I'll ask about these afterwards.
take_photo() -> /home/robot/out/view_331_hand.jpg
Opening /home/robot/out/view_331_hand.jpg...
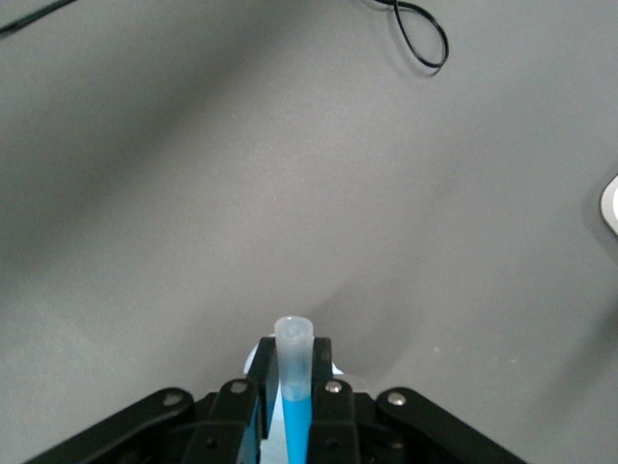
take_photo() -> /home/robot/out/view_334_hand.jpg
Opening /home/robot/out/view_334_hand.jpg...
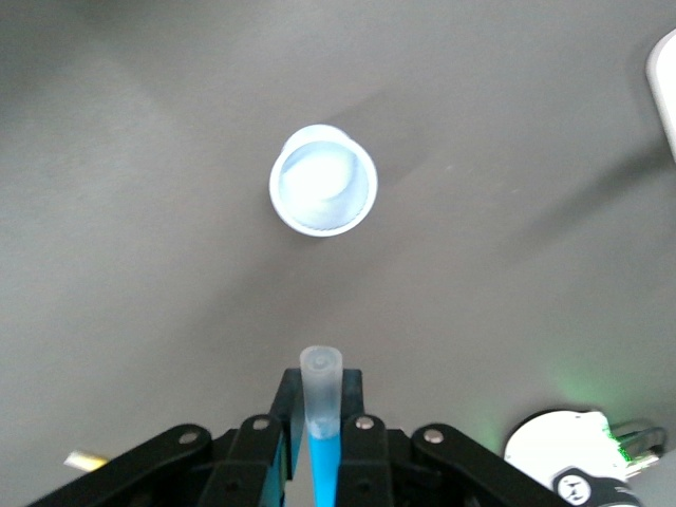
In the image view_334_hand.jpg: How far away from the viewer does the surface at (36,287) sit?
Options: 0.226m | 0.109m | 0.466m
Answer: 0.466m
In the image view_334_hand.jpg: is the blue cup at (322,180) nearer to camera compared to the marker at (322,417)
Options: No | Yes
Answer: No
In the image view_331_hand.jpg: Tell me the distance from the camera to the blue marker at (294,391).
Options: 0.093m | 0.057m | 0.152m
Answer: 0.152m
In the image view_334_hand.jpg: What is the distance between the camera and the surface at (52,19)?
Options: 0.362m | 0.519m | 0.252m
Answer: 0.362m
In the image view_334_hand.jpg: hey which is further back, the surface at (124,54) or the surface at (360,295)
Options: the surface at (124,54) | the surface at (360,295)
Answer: the surface at (360,295)
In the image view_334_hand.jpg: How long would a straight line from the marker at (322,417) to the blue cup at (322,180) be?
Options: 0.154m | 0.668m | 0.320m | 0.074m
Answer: 0.320m
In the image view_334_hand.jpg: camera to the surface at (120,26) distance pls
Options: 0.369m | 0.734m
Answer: 0.369m
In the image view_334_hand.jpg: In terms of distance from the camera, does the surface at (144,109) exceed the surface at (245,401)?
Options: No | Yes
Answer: No
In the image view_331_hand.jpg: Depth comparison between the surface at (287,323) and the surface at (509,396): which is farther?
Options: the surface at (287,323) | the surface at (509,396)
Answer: the surface at (509,396)
